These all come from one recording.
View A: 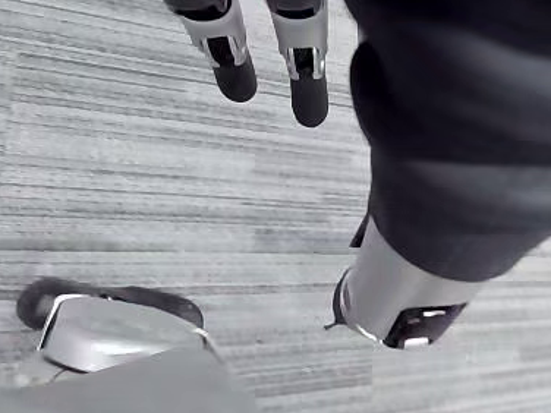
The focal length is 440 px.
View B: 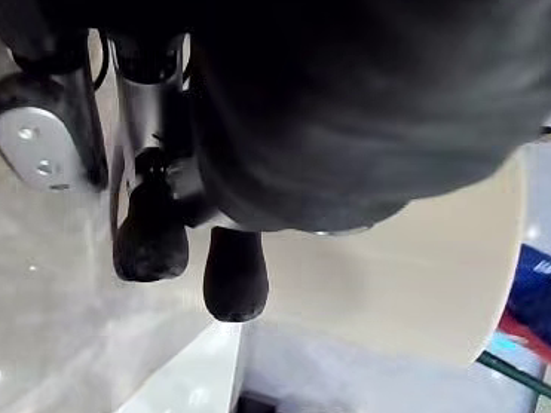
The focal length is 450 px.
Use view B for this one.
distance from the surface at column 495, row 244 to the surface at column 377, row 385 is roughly 15.8 inches
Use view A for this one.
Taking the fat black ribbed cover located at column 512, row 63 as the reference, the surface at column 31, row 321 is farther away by 20.7 inches.
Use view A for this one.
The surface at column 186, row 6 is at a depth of 5.1 inches.
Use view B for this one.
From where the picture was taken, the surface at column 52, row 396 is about 4.4 inches away.
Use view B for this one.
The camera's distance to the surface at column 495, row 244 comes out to 5.1 inches.
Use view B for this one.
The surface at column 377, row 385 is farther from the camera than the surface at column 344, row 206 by 16.4 inches.
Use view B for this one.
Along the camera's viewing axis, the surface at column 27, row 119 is 3.1 inches out.
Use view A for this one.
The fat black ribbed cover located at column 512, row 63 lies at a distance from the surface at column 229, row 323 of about 24.0 inches.
